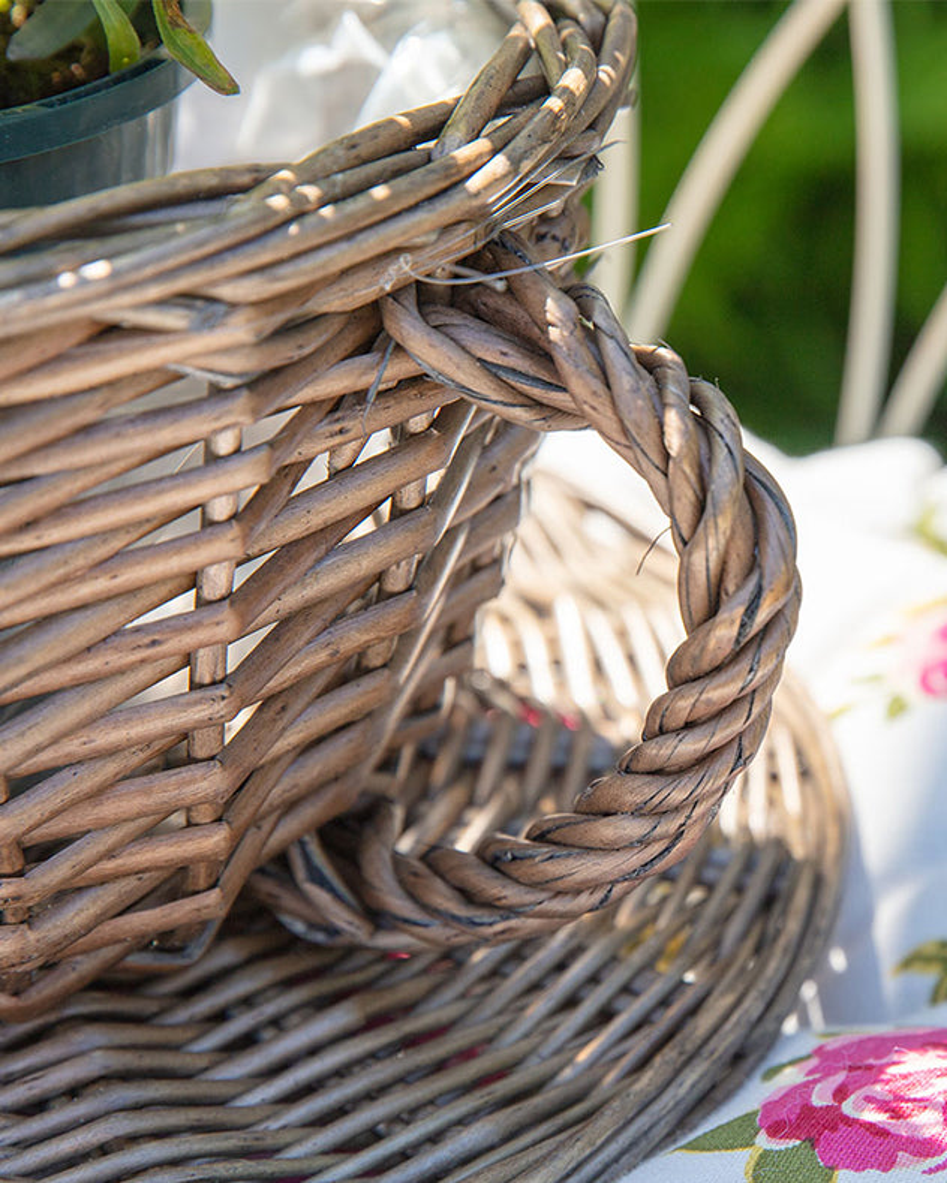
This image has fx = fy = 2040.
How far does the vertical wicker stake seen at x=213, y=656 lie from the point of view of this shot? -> roughly 33.4 cm
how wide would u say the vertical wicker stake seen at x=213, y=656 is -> roughly 0.5 cm
